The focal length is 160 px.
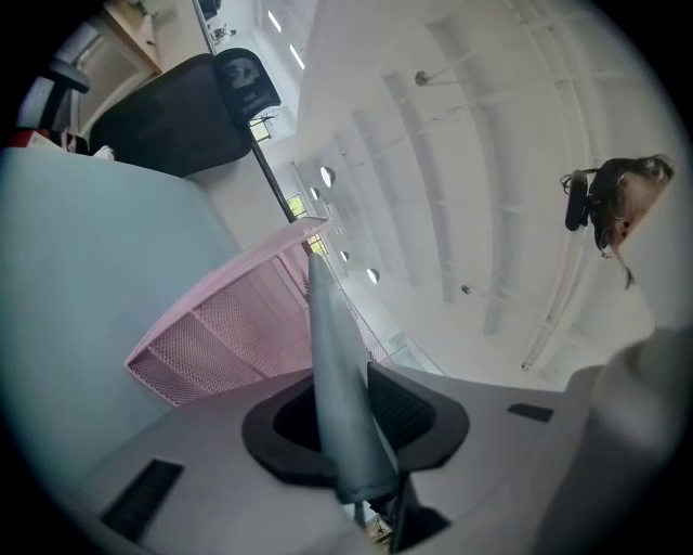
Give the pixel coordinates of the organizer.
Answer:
(233, 325)

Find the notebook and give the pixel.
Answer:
(330, 370)

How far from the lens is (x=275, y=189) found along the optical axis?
22.26 inches
